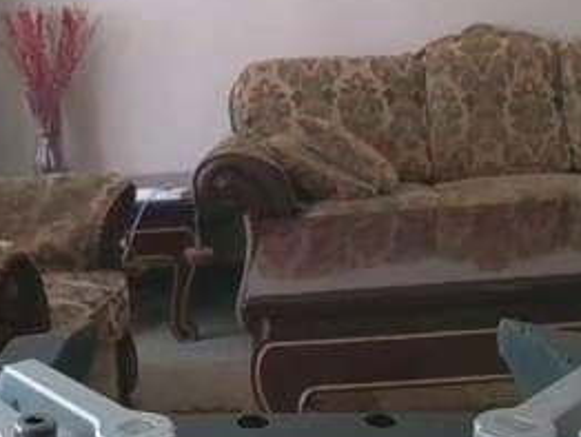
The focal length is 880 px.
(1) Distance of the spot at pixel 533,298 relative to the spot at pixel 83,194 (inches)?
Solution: Going straight from the spot at pixel 83,194 to the spot at pixel 533,298 covers 48.0 inches.
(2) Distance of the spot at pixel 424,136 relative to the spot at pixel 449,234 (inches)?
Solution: Going straight from the spot at pixel 449,234 to the spot at pixel 424,136 covers 54.1 inches.
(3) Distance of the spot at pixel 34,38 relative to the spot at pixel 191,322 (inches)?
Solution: Going straight from the spot at pixel 191,322 to the spot at pixel 34,38 covers 52.1 inches.
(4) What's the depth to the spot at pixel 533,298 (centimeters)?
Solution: The estimated depth of the spot at pixel 533,298 from the camera is 165.5 centimeters.
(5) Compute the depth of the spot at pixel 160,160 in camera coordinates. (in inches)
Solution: The distance from the camera to the spot at pixel 160,160 is 146.7 inches.
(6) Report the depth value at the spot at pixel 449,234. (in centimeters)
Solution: The distance between the lens and the spot at pixel 449,234 is 207.4 centimeters.
